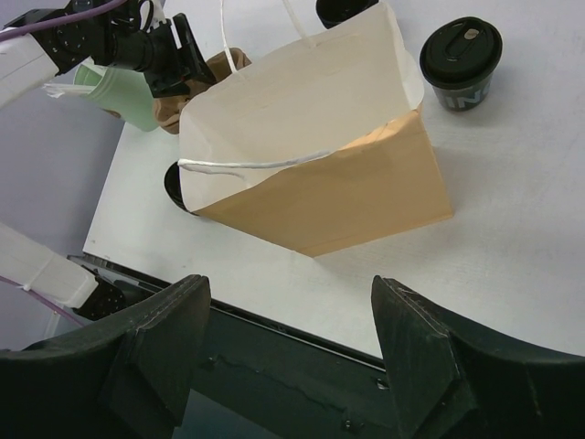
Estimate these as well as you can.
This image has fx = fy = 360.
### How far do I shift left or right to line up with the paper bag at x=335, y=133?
right 5.5 cm

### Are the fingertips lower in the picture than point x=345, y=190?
yes

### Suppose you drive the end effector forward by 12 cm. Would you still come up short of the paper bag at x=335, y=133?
yes

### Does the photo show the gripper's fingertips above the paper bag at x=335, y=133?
no

